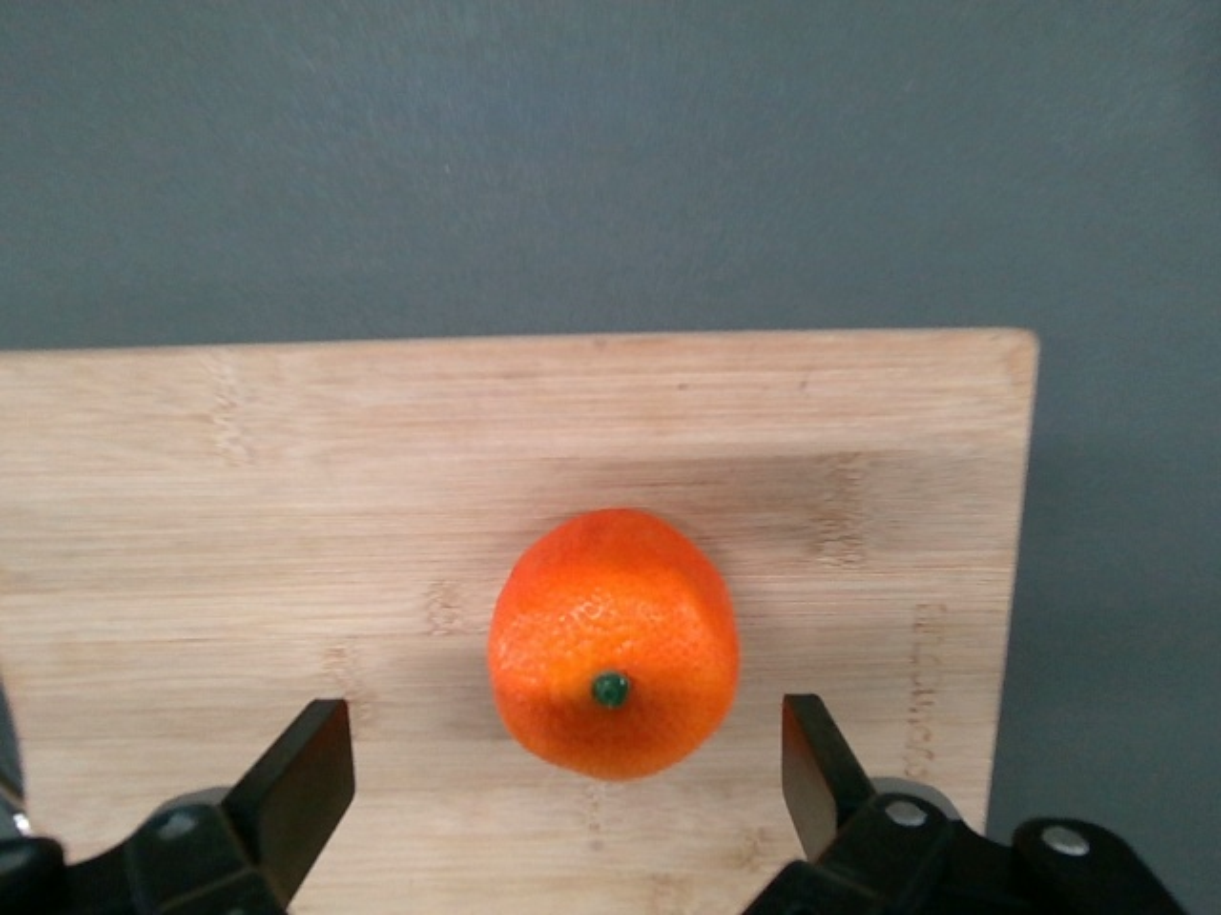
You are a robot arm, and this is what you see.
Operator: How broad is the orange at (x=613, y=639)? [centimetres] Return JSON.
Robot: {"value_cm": 6.4}
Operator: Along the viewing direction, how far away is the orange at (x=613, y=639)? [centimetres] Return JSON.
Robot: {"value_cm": 17.7}
